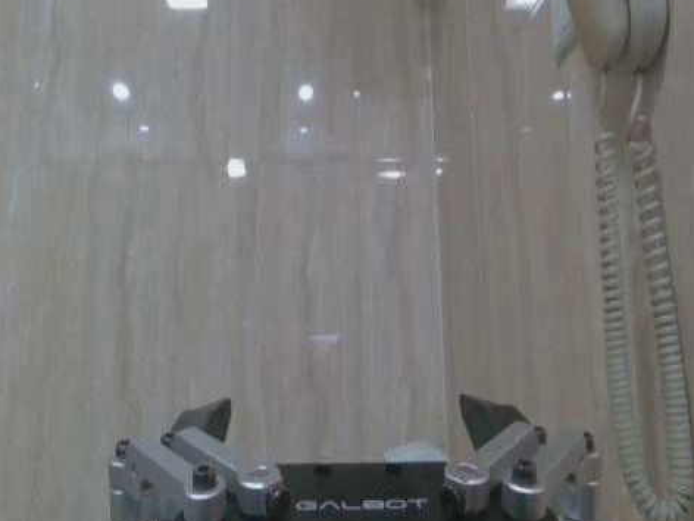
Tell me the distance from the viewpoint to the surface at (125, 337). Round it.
Around 101 cm.
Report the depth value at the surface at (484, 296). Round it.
Around 85 cm.
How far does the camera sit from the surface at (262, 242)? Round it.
Around 106 cm.
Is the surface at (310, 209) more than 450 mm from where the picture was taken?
Yes.
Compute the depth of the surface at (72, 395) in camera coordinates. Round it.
Around 98 cm.
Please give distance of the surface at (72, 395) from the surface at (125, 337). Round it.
Around 14 cm.
